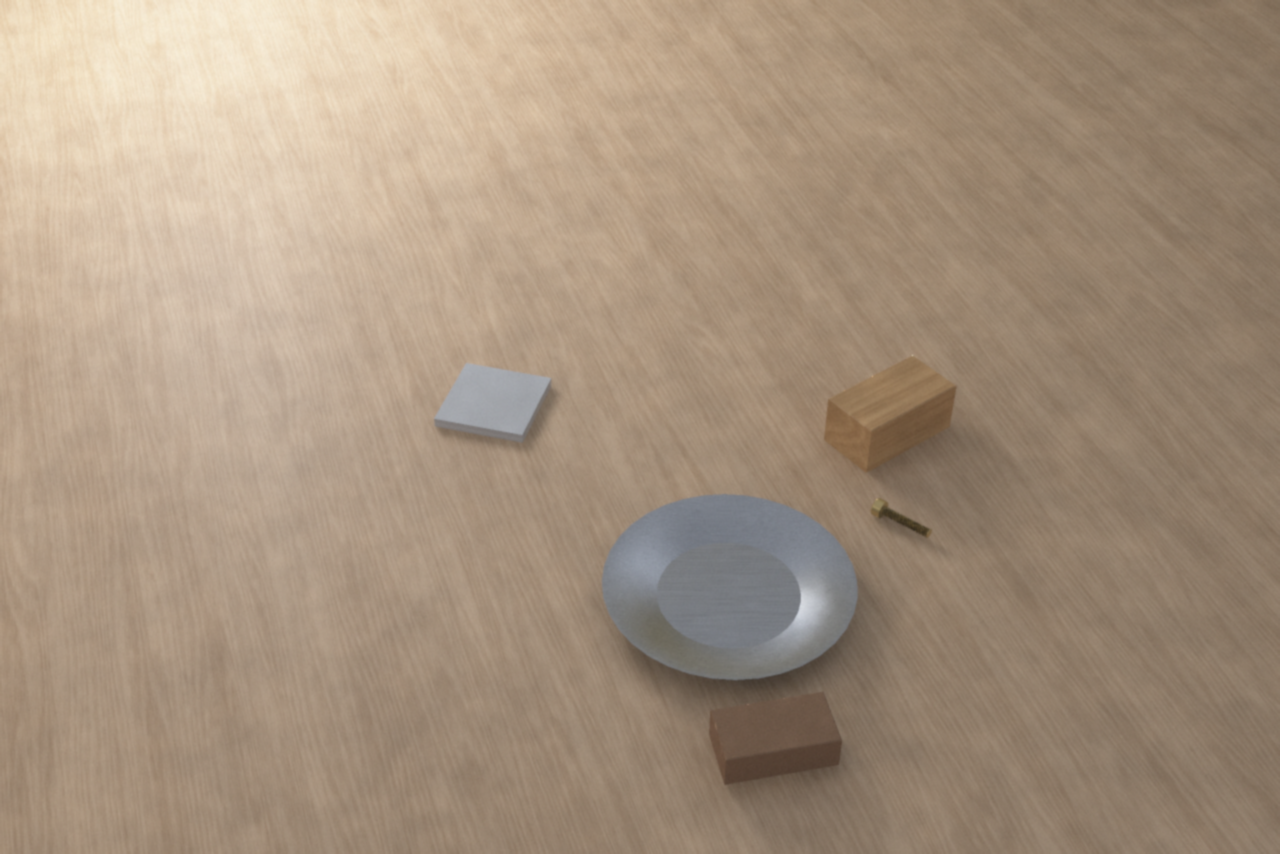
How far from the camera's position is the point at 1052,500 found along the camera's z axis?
1.316 m

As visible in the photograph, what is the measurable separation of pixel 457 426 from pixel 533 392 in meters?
0.076

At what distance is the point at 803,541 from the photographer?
49.65 inches

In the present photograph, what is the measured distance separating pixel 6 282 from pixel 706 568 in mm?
775

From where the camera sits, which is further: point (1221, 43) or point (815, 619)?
point (1221, 43)

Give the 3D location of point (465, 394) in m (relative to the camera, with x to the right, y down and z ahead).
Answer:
(-0.154, -0.029, 1.406)

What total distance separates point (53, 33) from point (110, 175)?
36.1 centimetres

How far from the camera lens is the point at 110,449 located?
53.64 inches

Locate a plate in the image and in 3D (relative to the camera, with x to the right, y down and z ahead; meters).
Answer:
[729,586], at (0.070, 0.124, 1.235)

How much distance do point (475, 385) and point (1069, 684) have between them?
1.872ft

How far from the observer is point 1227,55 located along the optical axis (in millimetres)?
1907

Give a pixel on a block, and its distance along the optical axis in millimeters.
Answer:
[889,413], 1326 millimeters

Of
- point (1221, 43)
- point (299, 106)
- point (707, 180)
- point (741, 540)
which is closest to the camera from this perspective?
point (741, 540)

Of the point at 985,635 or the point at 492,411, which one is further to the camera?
the point at 492,411

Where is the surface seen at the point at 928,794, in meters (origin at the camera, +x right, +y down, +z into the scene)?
(0.198, 0.252, 1.092)

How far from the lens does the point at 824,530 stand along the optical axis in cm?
126.3

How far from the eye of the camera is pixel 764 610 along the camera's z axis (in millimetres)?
1216

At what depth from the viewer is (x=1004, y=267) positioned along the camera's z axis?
5.152 feet

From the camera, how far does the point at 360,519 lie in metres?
1.298
